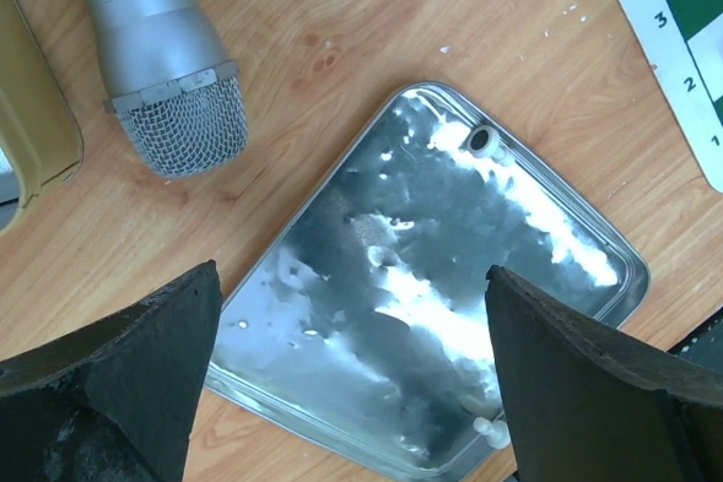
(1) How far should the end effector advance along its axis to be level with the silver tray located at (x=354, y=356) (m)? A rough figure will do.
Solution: About 0.04 m, forward only.
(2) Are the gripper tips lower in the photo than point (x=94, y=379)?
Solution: No.
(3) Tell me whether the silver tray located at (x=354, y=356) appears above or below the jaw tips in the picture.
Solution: In the picture, the silver tray located at (x=354, y=356) is below the jaw tips.
